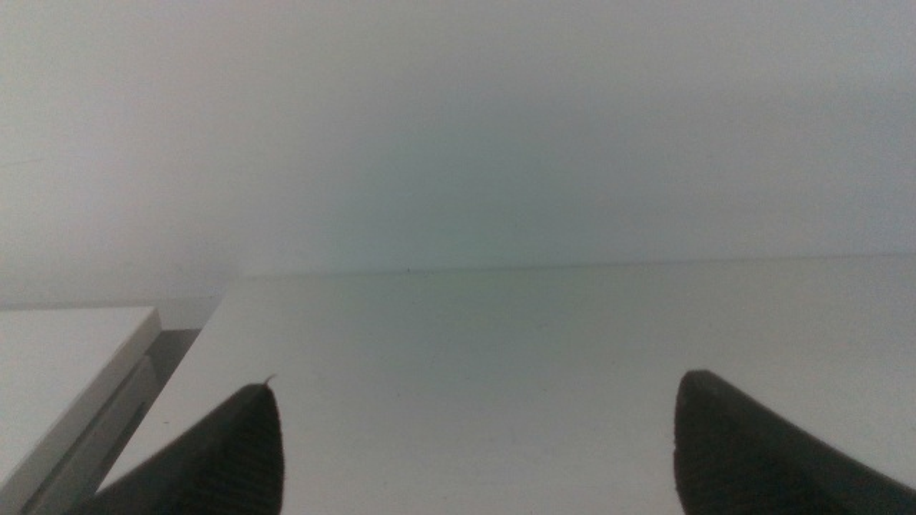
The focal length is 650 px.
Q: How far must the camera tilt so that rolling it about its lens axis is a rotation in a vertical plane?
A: 24 degrees
